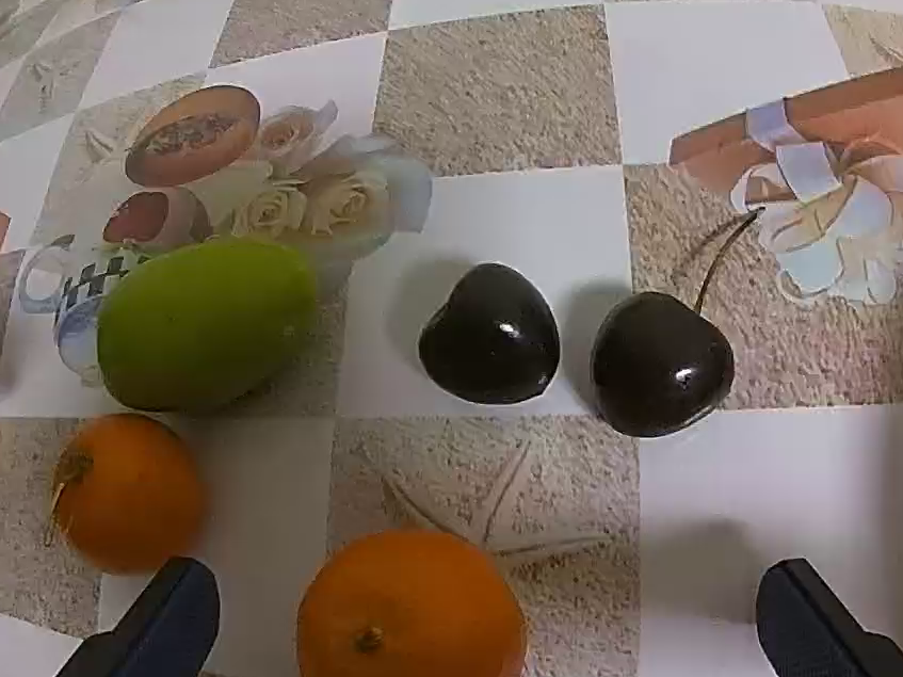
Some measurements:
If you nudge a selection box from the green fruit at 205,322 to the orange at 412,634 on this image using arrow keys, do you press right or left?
right
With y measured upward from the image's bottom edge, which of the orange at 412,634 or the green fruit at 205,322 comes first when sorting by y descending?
the green fruit
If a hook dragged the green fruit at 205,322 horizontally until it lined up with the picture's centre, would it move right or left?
right
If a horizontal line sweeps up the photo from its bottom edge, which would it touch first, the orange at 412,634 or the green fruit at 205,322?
the orange
